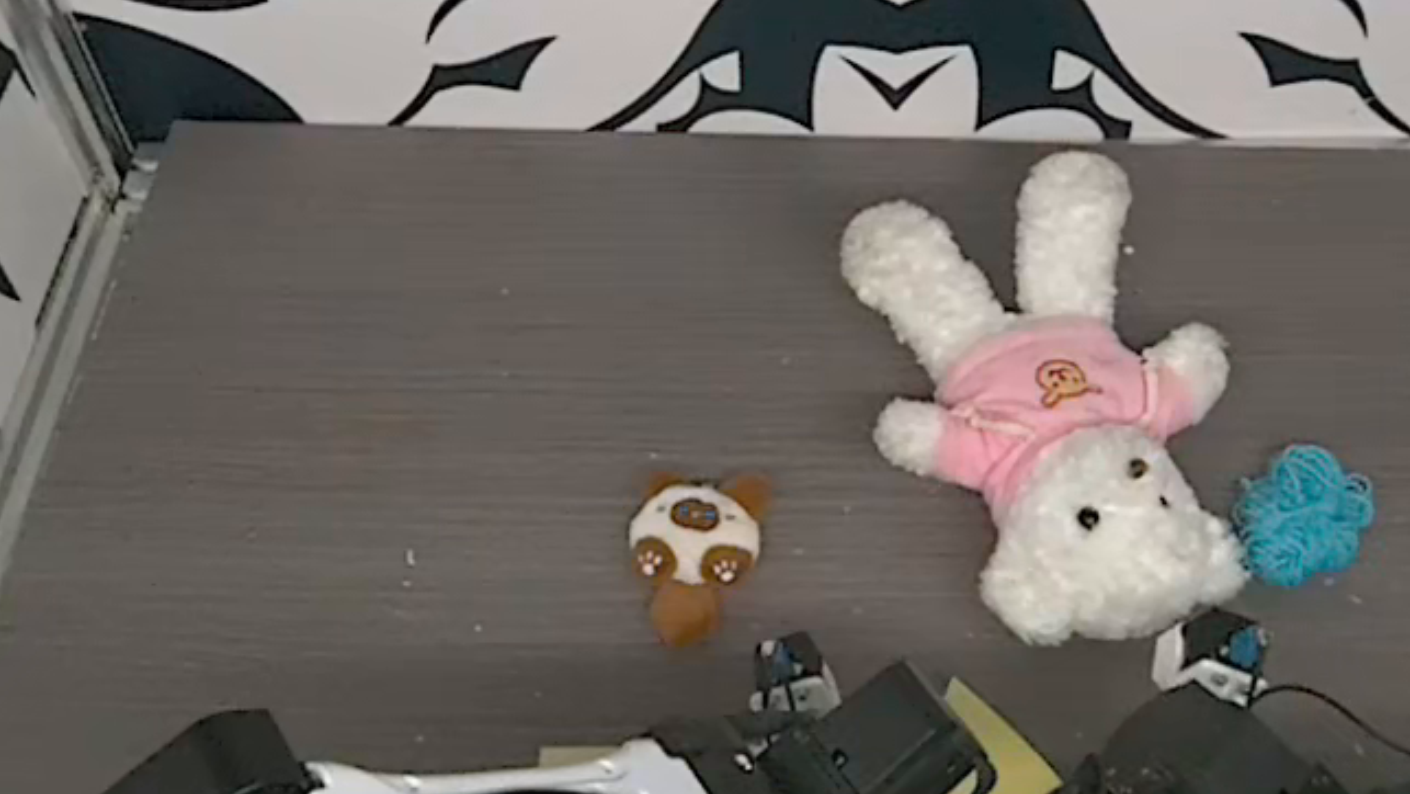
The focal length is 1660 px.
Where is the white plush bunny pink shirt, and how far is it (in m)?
(1075, 437), 0.952 m
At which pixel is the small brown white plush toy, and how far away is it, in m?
(689, 538), 0.983 m
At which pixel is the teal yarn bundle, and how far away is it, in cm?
(1301, 518), 99.8 cm
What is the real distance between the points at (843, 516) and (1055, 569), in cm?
16.0
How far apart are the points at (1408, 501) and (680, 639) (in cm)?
46.2
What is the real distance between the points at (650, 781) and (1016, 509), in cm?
39.5
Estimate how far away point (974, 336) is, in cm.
102.5
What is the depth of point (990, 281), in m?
1.055
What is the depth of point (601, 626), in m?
0.978
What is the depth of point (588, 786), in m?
0.583
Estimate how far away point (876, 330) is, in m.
1.051
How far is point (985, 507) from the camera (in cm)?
99.0
